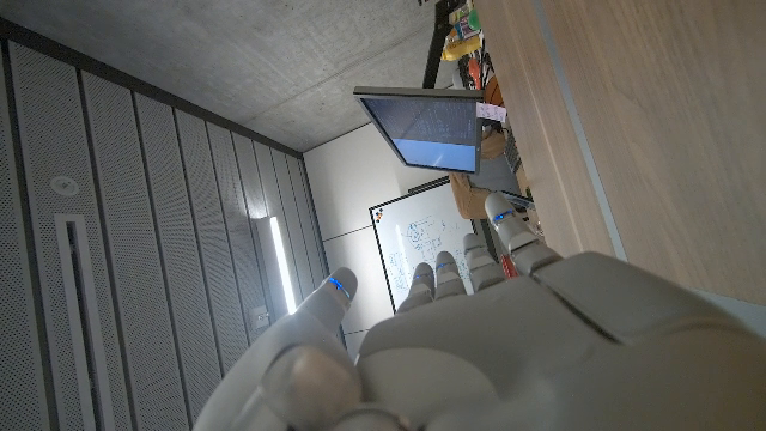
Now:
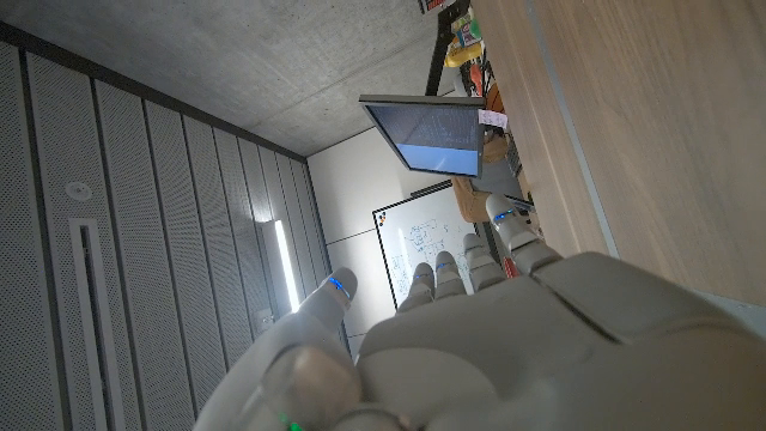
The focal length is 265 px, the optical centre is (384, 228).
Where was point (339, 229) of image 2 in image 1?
[335, 226]
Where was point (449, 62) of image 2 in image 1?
[447, 56]
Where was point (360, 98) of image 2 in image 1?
[355, 90]
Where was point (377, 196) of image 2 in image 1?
[374, 193]
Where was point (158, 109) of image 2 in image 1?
[149, 102]
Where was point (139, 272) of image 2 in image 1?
[129, 269]
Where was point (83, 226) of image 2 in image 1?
[69, 223]
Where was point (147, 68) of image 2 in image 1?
[137, 60]
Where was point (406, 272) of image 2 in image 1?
[402, 269]
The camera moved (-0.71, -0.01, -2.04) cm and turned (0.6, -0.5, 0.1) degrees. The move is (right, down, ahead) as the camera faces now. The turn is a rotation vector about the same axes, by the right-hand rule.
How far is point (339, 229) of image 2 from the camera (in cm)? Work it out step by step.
Same point in image 1: (335, 226)
Lens distortion: small
Corrected for the turn = (335, 226) rotated by (-0.6, 0.5, -0.1) degrees = (337, 229)
Parallax in x = 337 - 339 = -2 px, too small to triangulate
Estimated depth: about 262.8 cm
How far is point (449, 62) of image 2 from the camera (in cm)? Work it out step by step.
Same point in image 1: (447, 56)
Lens distortion: small, but non-square pixels can throw off triangulation
Estimated depth: about 131.1 cm
